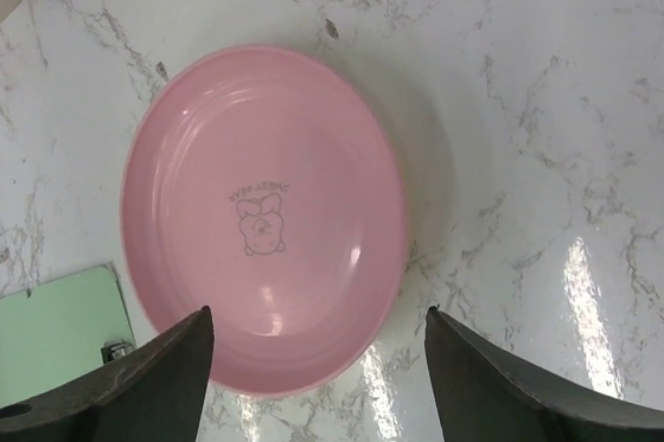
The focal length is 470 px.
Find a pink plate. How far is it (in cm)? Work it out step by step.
Pixel: (263, 215)
Edges: (235, 48), (292, 392)
Apparent size = √((292 - 235)² + (392 - 48)²) = 349 px
Real size ≈ 19.5 cm
Depth = focal length × real size / apparent size = 470 × 19.5 / 349 = 26.3 cm
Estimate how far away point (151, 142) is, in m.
0.30
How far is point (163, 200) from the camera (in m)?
0.31
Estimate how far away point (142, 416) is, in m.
0.09
